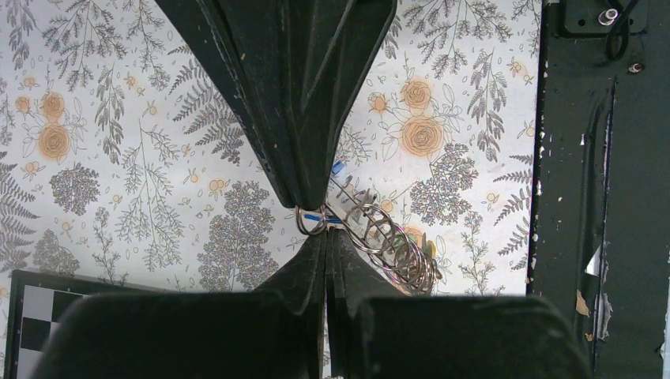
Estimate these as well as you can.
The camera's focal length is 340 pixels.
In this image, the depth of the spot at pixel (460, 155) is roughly 335 mm.
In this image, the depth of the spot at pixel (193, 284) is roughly 371 mm.
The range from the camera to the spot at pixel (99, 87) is 377 mm.
